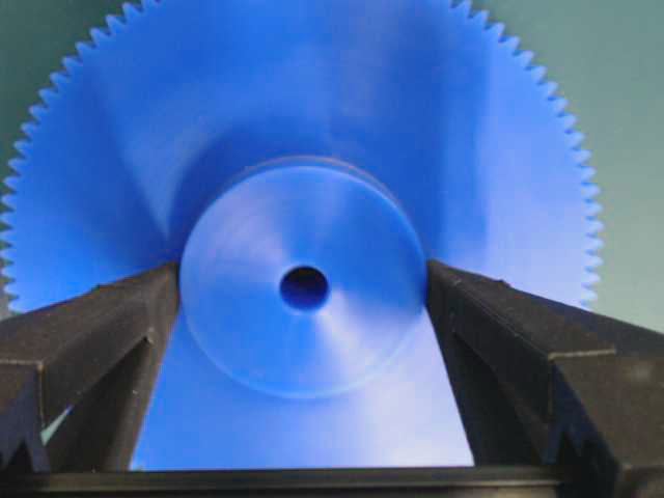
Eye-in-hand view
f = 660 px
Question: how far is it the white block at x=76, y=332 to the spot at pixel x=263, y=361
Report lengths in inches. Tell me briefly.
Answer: I can't tell, because I don't see any white block.

